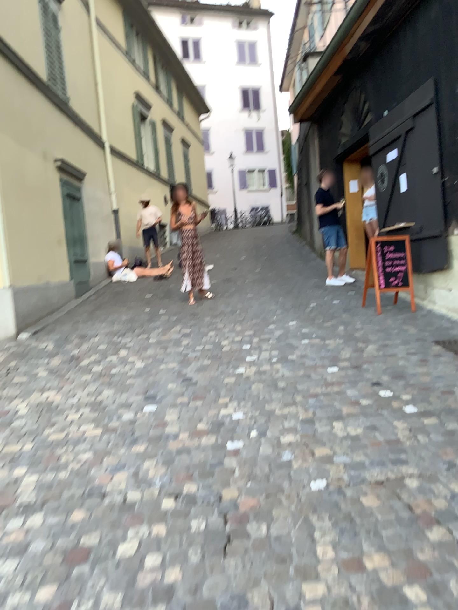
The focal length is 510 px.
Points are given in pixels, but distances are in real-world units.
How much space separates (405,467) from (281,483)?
67cm

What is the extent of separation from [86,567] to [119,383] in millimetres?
2274

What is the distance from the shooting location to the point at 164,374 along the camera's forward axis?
176 inches

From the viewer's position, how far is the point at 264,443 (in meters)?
3.06

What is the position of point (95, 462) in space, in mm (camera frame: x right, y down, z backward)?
(-775, 960, -2963)

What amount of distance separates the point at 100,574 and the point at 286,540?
2.53 feet

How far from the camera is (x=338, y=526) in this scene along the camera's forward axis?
222 cm

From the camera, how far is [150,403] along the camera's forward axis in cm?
382

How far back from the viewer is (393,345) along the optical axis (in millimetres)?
4836

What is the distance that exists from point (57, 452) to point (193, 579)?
4.87 feet

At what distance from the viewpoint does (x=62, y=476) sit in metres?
2.82

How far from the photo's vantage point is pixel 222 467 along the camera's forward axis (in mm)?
2811

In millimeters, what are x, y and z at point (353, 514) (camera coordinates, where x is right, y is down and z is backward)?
(566, 981, -2295)

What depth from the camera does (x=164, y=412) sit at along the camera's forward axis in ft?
11.9

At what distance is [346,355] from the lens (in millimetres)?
4668

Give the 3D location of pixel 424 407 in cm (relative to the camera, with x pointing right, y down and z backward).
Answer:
(132, 74, -341)

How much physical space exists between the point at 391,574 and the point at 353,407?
163cm
